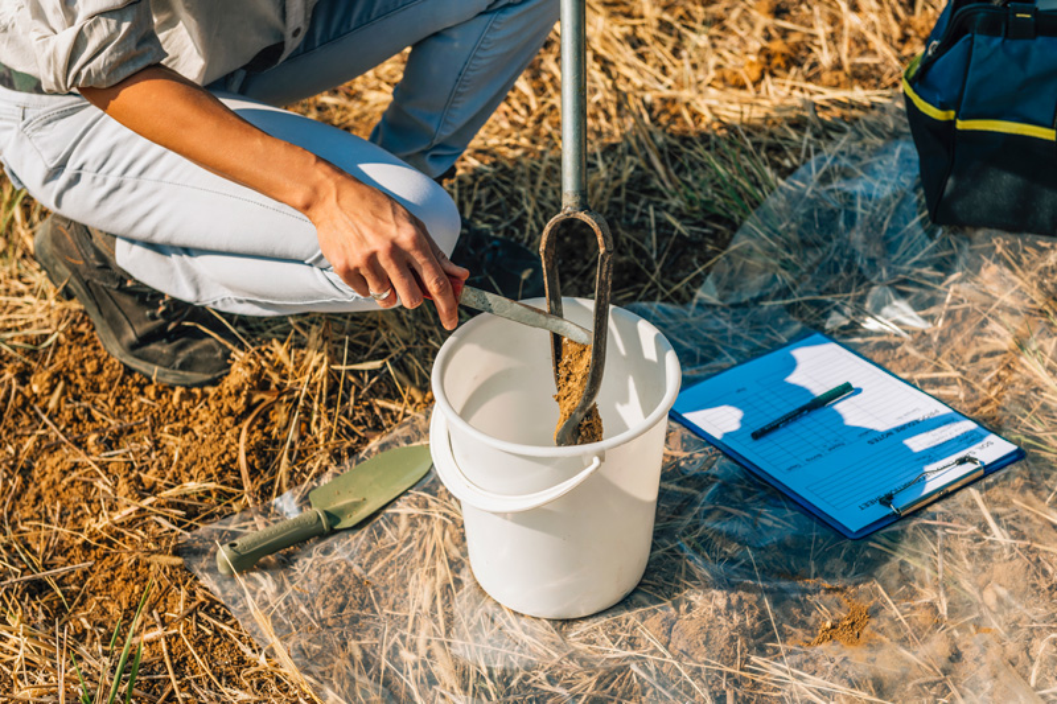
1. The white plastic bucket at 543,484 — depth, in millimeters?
1361 mm.
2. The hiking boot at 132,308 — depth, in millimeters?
1774 mm.
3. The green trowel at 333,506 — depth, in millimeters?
1606 mm.
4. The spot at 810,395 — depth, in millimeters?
1709 mm.
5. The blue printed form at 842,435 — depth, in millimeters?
1655 mm.
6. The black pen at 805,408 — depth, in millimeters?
1678 mm.
